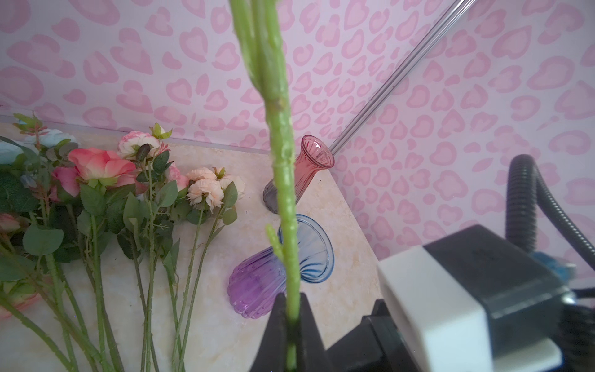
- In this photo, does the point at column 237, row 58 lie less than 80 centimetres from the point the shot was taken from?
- Yes
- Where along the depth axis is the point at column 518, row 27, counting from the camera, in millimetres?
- Around 535 millimetres
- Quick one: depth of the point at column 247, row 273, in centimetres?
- Around 37.5 centimetres
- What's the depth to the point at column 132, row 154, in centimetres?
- Around 42.1 centimetres
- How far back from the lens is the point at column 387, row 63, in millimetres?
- Around 696 millimetres
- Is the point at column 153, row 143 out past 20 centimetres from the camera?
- Yes
